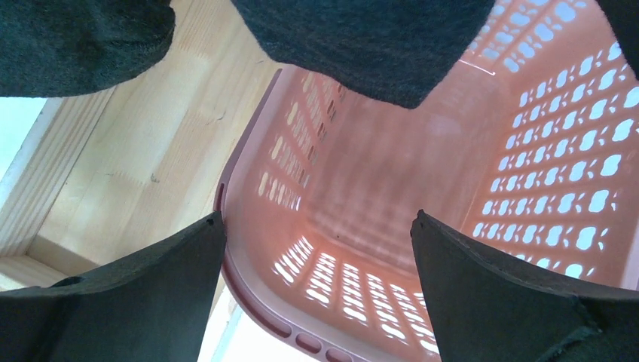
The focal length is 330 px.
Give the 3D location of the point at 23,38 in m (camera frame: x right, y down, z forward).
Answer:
(-0.079, -0.038, 0.085)

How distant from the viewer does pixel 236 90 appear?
0.34 metres

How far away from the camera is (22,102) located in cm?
34.7

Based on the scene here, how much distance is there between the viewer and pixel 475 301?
8.8 centimetres

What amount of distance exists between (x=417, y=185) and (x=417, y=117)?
0.07 meters

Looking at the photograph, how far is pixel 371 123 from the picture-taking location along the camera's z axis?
0.33 m

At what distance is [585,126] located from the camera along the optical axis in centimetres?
22.5

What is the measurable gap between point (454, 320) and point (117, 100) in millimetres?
374

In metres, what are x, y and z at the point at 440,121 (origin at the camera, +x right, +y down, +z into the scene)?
(0.120, -0.061, 0.330)

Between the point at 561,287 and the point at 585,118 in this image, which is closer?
the point at 561,287

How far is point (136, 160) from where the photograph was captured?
1.080ft

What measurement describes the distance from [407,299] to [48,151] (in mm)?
362

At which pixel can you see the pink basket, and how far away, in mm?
(527,151), 279 mm

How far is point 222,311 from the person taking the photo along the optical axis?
0.30 m

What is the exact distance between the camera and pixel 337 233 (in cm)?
31.9

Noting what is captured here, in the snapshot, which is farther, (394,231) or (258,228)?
(394,231)

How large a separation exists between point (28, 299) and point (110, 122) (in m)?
0.35

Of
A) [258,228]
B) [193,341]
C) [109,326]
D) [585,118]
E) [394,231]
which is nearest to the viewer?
[109,326]
